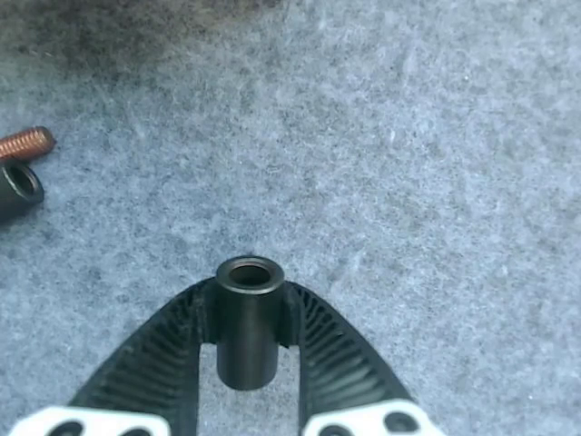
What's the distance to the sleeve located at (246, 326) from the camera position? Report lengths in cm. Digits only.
10.9

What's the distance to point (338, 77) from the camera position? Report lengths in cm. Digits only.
14.8

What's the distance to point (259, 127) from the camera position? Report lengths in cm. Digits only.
15.3

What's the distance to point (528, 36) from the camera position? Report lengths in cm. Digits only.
14.3

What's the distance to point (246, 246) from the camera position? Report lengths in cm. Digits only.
15.1

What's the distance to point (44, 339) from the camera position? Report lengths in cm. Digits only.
15.1

